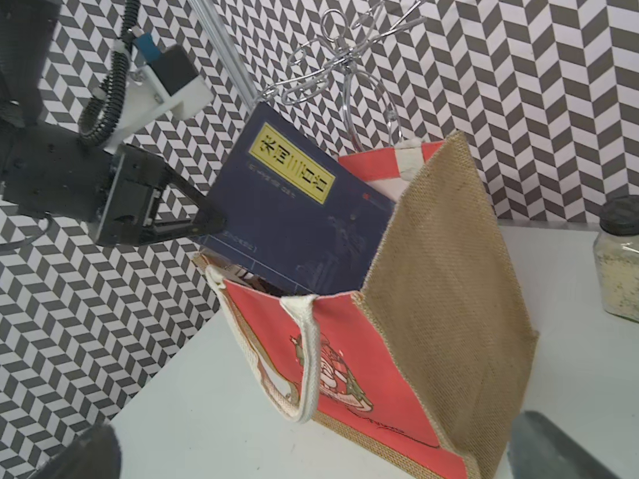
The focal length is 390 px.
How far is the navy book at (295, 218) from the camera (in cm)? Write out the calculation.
True size ≈ 12.8 cm
Endpoints: (262, 278), (330, 156)
Size in the image = sqrt((330 - 262)^2 + (278 - 156)^2) = 140 px
Distance from the camera = focal length * true size / size in the image = 390 * 12.8 / 140 = 35.7 cm
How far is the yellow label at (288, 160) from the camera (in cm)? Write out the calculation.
True size ≈ 8.7 cm
Endpoints: (257, 137), (329, 190)
Size in the image = sqrt((329 - 257)^2 + (190 - 137)^2) = 89 px
Distance from the camera = focal length * true size / size in the image = 390 * 8.7 / 89 = 38.1 cm
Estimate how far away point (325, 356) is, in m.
0.320
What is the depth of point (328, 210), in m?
0.386
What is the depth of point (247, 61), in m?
0.848
